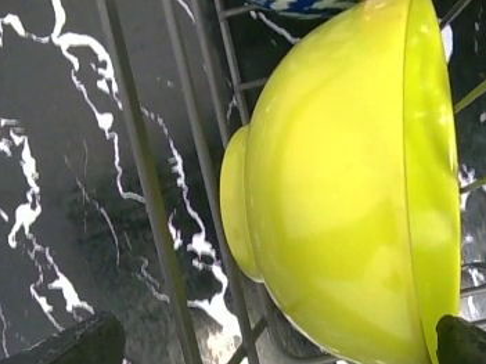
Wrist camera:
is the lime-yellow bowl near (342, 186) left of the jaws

no

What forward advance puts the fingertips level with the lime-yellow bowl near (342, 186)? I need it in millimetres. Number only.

7

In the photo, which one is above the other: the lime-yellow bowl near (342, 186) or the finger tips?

the lime-yellow bowl near (342, 186)

